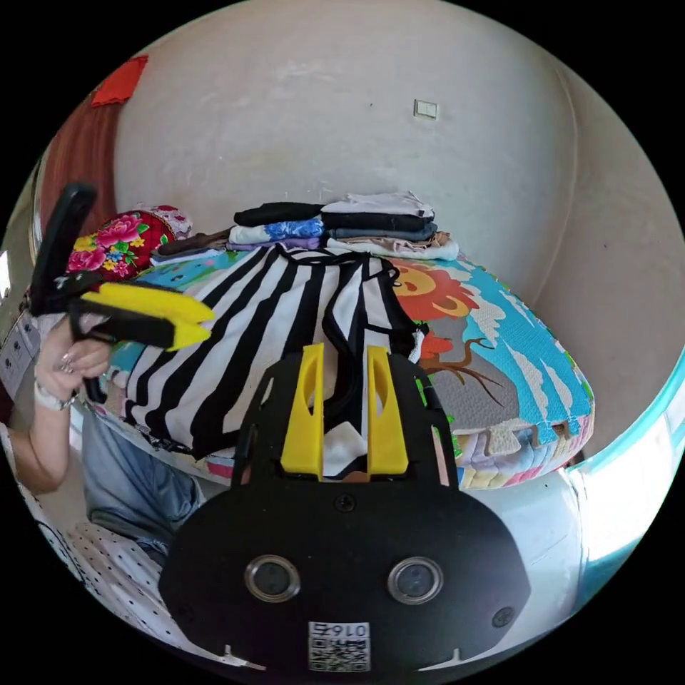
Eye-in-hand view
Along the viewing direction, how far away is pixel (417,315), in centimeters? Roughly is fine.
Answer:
41 cm
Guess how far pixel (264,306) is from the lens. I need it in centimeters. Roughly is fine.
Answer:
38 cm
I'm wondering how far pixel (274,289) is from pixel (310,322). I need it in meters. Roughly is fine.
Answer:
0.16 m
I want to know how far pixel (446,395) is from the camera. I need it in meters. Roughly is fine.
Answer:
0.26 m
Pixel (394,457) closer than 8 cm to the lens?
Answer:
yes
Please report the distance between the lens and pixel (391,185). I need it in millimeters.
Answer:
1030 mm
